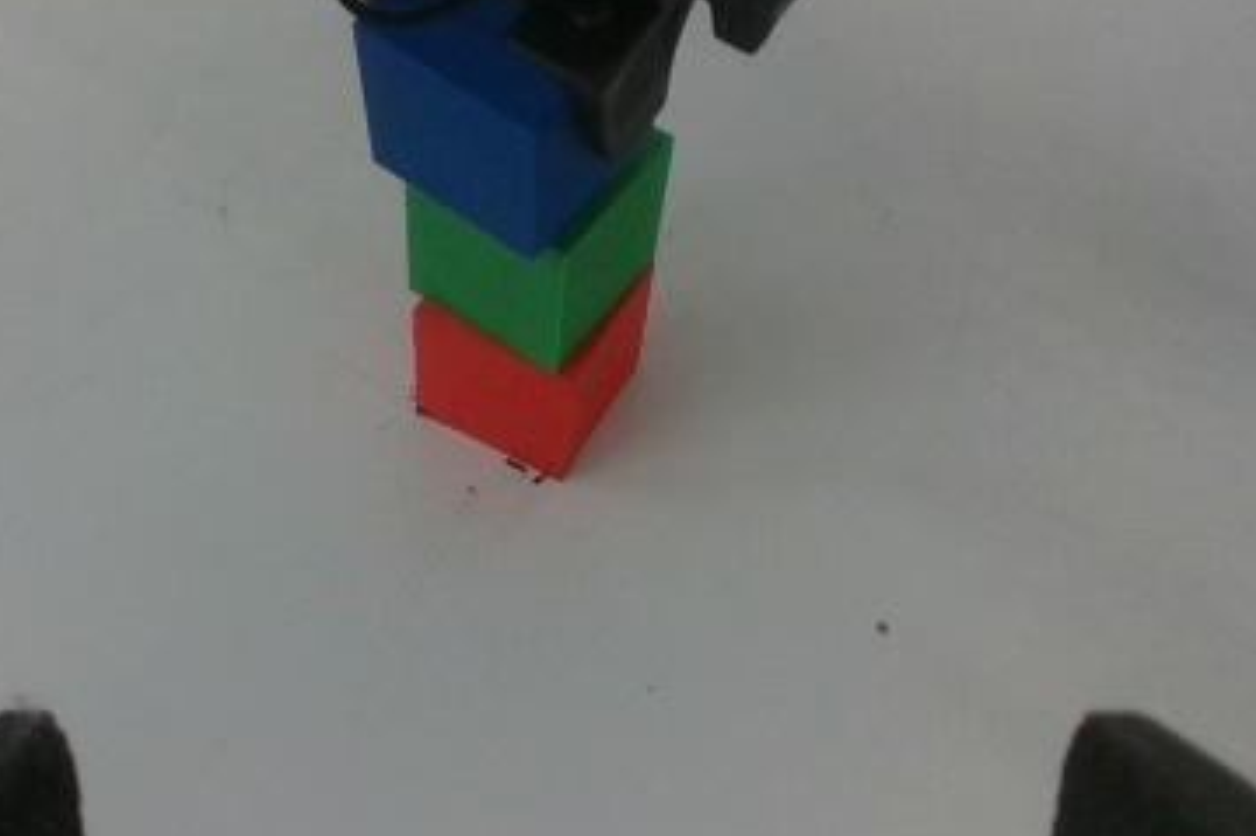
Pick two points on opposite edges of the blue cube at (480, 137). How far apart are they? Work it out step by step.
True size ≈ 6.0 cm
Endpoints: (414, 29), (548, 246)
Apparent size = √((548 - 414)² + (246 - 29)²) = 255 px
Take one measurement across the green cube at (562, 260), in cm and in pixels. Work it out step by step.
True size ≈ 6.5 cm
Endpoints: (420, 295), (655, 238)
Apparent size = √((655 - 420)² + (295 - 238)²) = 242 px
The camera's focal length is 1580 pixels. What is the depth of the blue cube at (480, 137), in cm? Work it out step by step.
Distance = focal length · true size / apparent size = 1580 · 6.0 / 255 = 37.2 cm
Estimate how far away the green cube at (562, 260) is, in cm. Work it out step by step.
Distance = focal length · true size / apparent size = 1580 · 6.5 / 242 = 42.4 cm
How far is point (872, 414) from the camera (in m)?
0.481
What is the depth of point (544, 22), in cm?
30.8
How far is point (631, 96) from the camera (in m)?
0.321
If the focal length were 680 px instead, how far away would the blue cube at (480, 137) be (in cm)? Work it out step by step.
Distance = focal length · true size / apparent size = 680 · 6.0 / 255 = 16.0 cm
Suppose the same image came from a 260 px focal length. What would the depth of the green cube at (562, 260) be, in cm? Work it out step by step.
Distance = focal length · true size / apparent size = 260 · 6.5 / 242 = 7.0 cm
